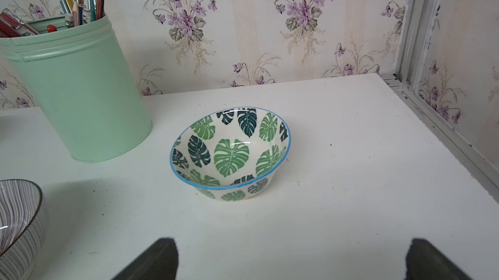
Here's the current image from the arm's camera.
My fingers vs the leaf bowl at pixel 230,151: how far apart, left to right? Roughly is fine.
Answer:
Measured sideways from the fingers, the position of the leaf bowl at pixel 230,151 is 74 mm to the left.
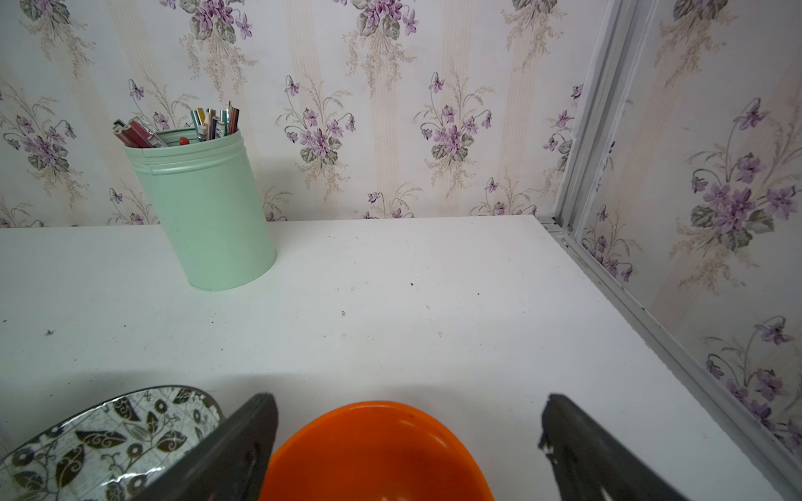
My fingers vs the orange bowl at pixel 374,451: how far apart, left to right? Roughly is fine.
Answer:
Measured sideways from the fingers, the position of the orange bowl at pixel 374,451 is 17 mm to the left.
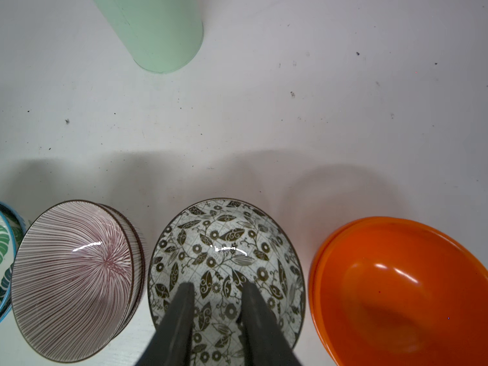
My fingers vs the orange bowl at pixel 409,303: how far apart, left to right? Roughly is fine.
Answer:
Measured sideways from the fingers, the position of the orange bowl at pixel 409,303 is 159 mm to the right.
